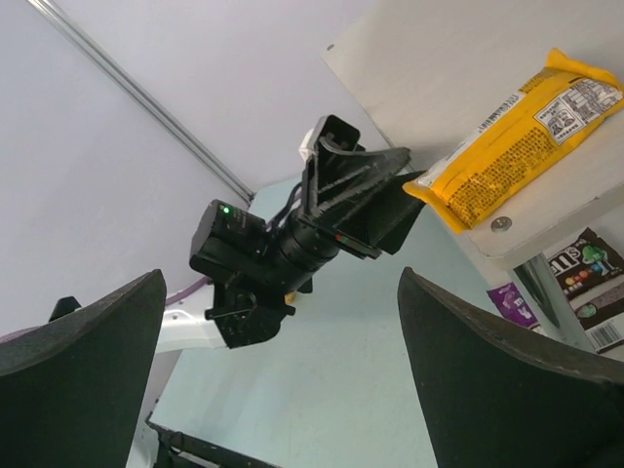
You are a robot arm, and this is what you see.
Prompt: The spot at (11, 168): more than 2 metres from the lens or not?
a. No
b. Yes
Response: a. No

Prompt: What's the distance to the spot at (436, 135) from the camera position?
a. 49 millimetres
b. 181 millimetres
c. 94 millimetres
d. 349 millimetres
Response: d. 349 millimetres

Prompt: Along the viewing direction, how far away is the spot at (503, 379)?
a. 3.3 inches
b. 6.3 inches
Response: a. 3.3 inches

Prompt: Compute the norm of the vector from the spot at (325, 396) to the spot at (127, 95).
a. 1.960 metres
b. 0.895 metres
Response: b. 0.895 metres

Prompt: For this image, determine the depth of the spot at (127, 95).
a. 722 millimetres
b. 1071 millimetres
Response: b. 1071 millimetres

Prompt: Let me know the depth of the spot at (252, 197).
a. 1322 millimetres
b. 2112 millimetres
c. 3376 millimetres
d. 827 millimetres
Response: a. 1322 millimetres

